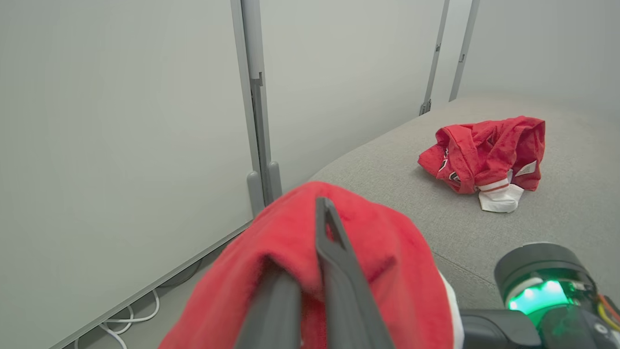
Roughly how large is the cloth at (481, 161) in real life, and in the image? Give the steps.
True span ≈ 13.7 cm
Edge pixels: (481, 122), (481, 201)
Span in pixels = 201 - 122 = 79 px
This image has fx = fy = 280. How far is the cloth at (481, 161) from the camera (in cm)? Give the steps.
Distance = focal length * true span / span in pixels = 280 * 13.7 / 79 = 48.6 cm
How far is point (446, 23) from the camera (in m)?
1.313
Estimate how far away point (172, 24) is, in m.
0.523
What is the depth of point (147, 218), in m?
0.619
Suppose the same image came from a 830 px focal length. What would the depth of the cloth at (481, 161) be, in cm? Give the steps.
Distance = focal length * true span / span in pixels = 830 * 13.7 / 79 = 143.9 cm
